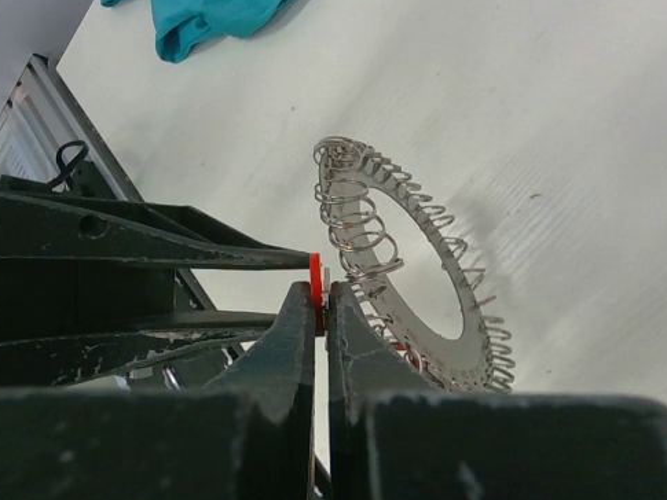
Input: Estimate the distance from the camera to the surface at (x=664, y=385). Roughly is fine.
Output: About 30 centimeters.
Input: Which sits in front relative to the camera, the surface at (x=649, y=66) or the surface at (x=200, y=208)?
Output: Closer: the surface at (x=649, y=66)
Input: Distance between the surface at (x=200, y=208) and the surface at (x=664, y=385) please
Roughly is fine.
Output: Roughly 38 centimeters in a straight line.
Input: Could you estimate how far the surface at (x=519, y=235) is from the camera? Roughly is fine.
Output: Maybe 34 centimeters.
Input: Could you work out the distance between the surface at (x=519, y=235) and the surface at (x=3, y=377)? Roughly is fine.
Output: Looks like 29 centimeters.
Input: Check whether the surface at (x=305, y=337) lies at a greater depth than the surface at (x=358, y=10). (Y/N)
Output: N
